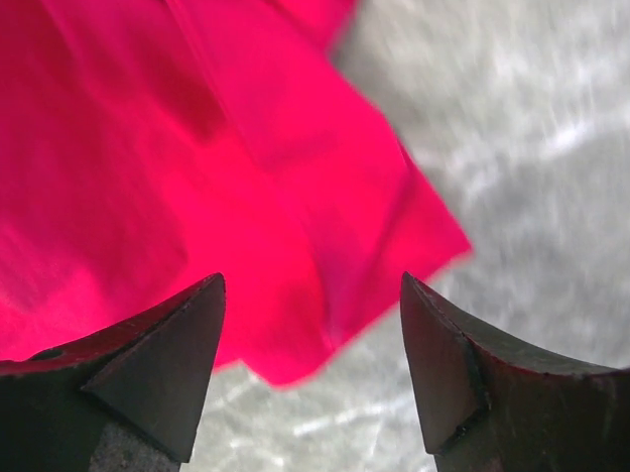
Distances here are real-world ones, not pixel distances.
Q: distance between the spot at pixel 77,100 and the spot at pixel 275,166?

9.3cm

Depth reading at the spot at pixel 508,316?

21.0cm

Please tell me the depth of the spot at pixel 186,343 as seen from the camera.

10.9cm

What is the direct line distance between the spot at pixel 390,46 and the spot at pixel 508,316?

15.0cm

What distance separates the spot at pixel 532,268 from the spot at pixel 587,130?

7.0cm

